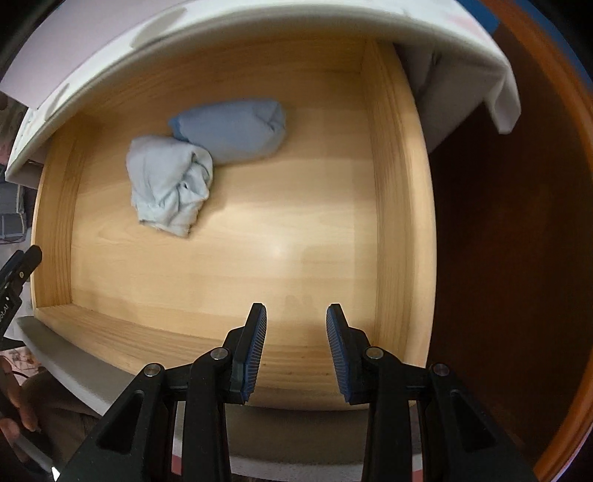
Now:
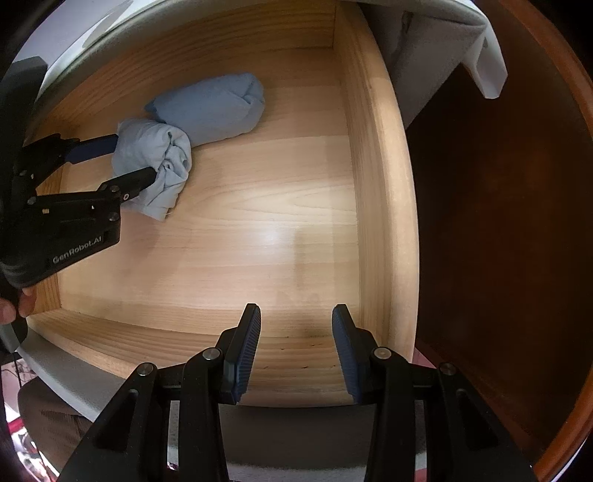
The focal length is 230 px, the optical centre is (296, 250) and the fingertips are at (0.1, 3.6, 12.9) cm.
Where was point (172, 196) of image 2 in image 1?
[192, 213]
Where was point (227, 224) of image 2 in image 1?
[248, 237]
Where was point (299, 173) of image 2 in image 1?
[322, 193]
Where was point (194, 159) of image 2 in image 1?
[216, 177]
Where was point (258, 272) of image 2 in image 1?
[279, 283]
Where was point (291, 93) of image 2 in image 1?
[316, 116]
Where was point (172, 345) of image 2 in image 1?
[186, 347]
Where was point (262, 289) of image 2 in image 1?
[282, 299]
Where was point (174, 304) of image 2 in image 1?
[191, 309]
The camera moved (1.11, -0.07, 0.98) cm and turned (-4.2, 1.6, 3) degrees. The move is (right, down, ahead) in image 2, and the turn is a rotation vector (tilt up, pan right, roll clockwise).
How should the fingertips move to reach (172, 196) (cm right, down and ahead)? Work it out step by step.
Same point in image 1: (192, 213)
Lens distortion: too large to triangulate
Estimated depth ≈ 17.9 cm
Right of the camera ≈ -11.1 cm
Down from the camera ≈ -4.8 cm
Offset = (right, down, depth) - fingertips = (-11.1, -4.8, 17.9) - (0.1, 3.6, 12.9) = (-11.2, -8.4, 5.0) cm
Is that point where the fingertips would close? no
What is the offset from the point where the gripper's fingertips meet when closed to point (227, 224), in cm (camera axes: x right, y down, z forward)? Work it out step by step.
Same point in image 1: (248, 237)
Lens distortion: too large to triangulate
Estimated depth ≈ 18.9 cm
Right of the camera ≈ -5.9 cm
Down from the camera ≈ -2.2 cm
Offset = (right, down, depth) - fingertips = (-5.9, -2.2, 18.9) - (0.1, 3.6, 12.9) = (-6.0, -5.8, 6.0) cm
Is that point where the fingertips would close? no
